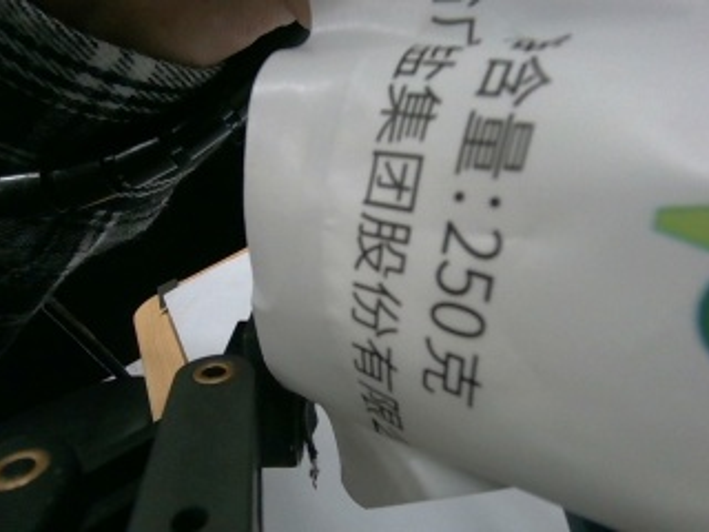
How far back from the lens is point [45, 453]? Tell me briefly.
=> About 6.3cm from the camera.
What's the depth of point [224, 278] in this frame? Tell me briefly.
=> 41.4cm, roughly.
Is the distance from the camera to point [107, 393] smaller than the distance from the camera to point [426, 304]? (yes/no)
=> no
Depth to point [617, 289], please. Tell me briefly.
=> 4.8cm from the camera.
